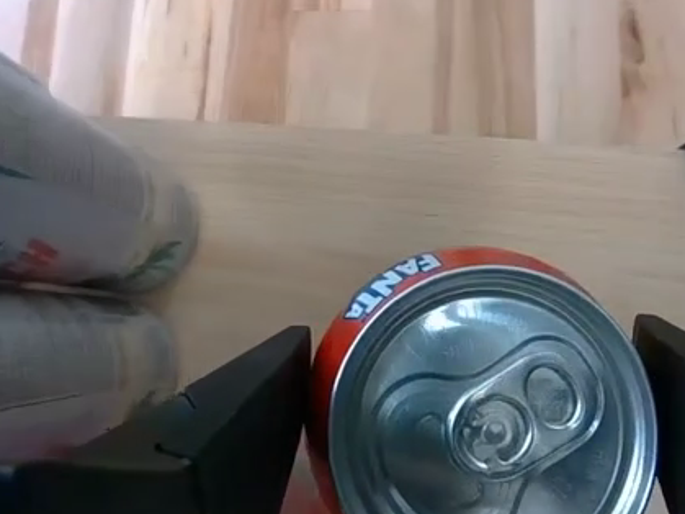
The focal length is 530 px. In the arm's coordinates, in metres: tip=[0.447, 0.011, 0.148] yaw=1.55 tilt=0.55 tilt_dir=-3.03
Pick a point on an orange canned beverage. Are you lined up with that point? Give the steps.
Orange canned beverage: at (483, 401)
Going straight down, the gripper lands at: (449, 350)
Gap right in the image ≈ 0.005 m
Gap up in the image ≈ -0.010 m
Image right, in the arm's axes = (cos(yaw), sin(yaw)) = (cos(1.55), sin(1.55)) = (0.021, 1.000)
Image up, in the arm's axes = (-sin(yaw), cos(yaw)) = (-1.000, 0.021)
Move = gap right × image right + gap up × image up = 0.005 × (0.021, 1.000) + (-0.010) × (-1.000, 0.021) = (0.010, 0.005) m
New position = tip + move = (0.447, 0.011) + (0.010, 0.005) = (0.457, 0.016) m
Distance to move = √(0.010² + 0.005²) = 0.011 m
Lined up (within 0.02 m)? 0.011 < 0.02, so yes
